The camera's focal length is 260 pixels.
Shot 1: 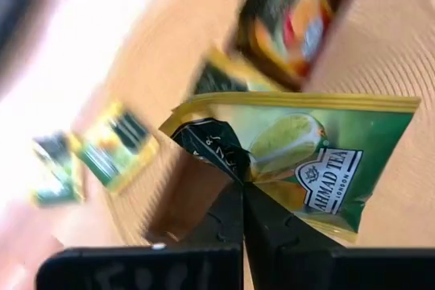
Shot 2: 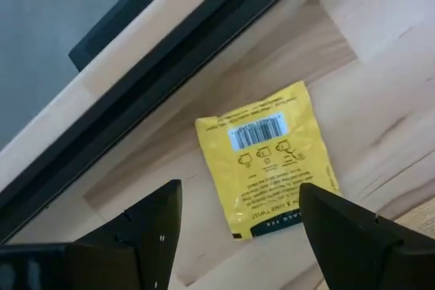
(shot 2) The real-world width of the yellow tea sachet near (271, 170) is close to 64mm.
